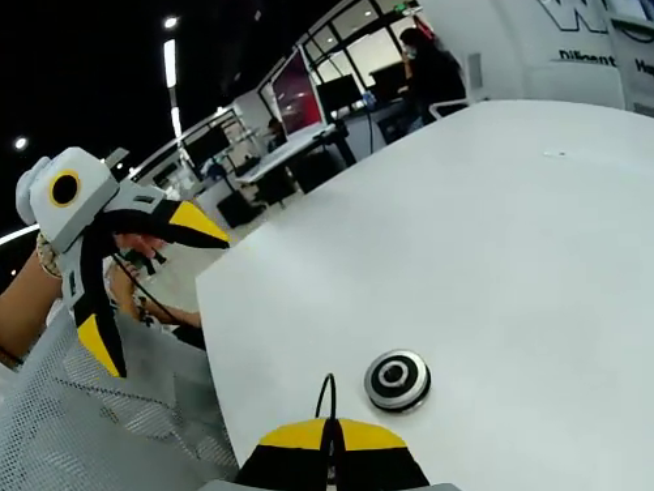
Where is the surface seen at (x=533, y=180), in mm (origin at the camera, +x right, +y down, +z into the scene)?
(278, -99, 294)

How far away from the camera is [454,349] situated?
0.170m

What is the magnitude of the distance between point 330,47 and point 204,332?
460.2 cm

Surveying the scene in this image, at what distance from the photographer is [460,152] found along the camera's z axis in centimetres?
48.1

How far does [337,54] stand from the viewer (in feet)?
11.750

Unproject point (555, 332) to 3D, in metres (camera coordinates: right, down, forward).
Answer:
(0.158, 0.054, 0.135)

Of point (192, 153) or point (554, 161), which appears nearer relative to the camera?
point (554, 161)

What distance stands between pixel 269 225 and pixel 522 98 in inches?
75.09

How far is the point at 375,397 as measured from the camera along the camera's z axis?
0.149 m

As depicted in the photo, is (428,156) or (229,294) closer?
(229,294)

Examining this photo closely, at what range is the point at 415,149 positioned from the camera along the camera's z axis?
23.68 inches

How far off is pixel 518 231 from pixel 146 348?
1.397ft

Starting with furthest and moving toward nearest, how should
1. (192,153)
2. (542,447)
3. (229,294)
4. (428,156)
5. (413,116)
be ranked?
(192,153) > (413,116) > (428,156) > (229,294) > (542,447)

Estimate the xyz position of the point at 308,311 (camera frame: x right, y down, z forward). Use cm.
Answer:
(-1.9, 6.9, 28.2)

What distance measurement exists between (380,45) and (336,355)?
3.996 metres

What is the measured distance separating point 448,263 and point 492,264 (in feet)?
0.146

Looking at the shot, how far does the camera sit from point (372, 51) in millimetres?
3131

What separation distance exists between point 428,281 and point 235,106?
578.4cm

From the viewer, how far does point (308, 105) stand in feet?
2.206

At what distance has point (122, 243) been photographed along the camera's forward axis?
21.7 centimetres

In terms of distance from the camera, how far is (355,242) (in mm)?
358

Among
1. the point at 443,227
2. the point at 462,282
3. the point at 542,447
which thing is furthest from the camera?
the point at 443,227

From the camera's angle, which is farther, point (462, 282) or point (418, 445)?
point (462, 282)
